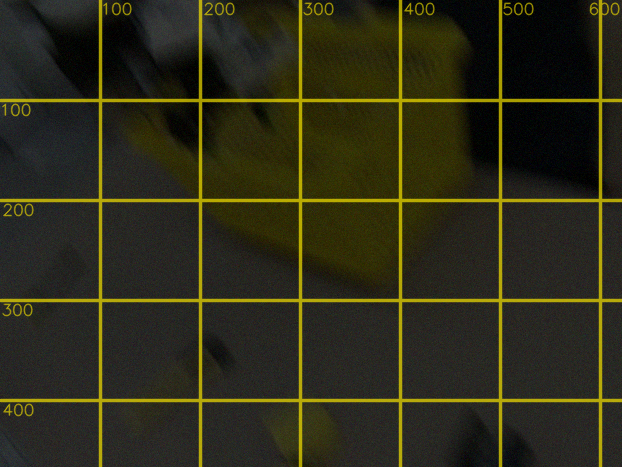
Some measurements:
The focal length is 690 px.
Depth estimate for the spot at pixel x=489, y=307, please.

Approximately 0.663m.

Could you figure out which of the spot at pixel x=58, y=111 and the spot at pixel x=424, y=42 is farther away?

I'd go with the spot at pixel x=58, y=111.

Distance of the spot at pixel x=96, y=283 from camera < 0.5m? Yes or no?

no

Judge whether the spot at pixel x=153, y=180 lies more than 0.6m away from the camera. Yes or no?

yes

